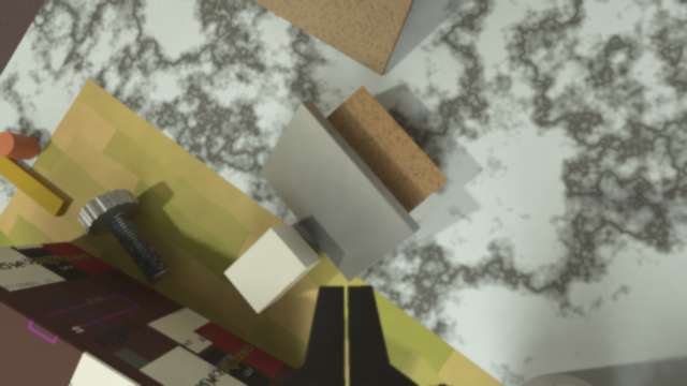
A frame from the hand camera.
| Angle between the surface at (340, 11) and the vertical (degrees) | 47 degrees |
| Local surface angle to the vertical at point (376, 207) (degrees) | 52 degrees |
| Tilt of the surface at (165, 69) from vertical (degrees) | 90 degrees |
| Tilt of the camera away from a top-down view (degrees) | 10 degrees |
